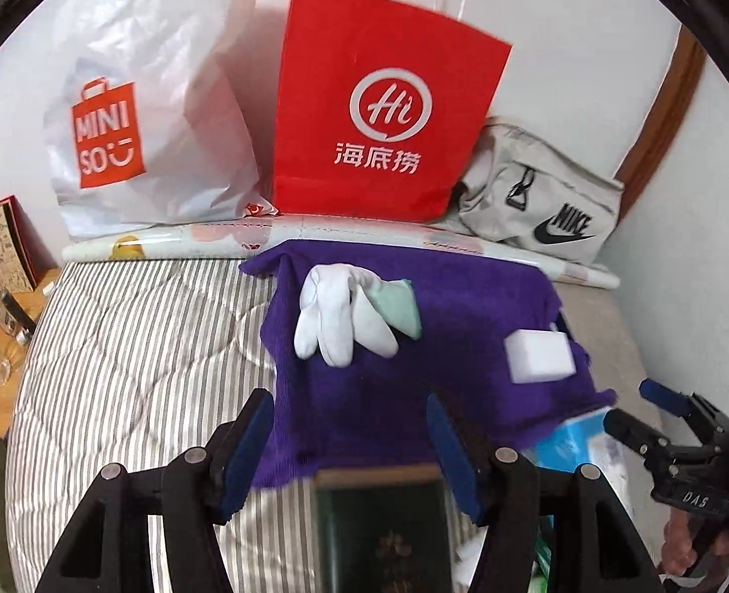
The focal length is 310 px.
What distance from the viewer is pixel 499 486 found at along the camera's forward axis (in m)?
0.064

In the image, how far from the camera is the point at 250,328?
10.26 inches

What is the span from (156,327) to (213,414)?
10.2 cm

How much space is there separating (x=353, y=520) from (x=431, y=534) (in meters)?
0.048

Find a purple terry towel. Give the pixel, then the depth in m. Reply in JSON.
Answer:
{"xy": [405, 394], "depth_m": 0.251}

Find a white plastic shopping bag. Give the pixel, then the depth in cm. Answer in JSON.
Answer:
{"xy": [151, 134], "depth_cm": 18.3}

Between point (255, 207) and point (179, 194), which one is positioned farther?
point (255, 207)

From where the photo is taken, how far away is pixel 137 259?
0.886 feet

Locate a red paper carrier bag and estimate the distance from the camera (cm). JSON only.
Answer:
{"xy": [381, 109], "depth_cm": 27.1}

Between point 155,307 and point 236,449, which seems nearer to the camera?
point 236,449

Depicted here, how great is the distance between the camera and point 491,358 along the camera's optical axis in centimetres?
29.7

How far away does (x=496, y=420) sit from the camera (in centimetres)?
25.4

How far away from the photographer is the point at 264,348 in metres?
0.253

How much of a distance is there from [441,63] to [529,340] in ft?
0.954

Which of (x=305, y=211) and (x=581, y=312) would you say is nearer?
(x=305, y=211)

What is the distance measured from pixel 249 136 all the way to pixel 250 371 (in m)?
0.255

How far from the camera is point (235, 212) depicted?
0.302m

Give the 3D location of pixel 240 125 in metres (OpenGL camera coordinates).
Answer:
(-0.125, 0.179, -0.265)

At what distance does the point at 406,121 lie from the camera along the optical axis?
0.936ft

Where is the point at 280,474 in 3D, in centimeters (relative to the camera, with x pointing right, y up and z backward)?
(-5.2, -11.1, -16.3)
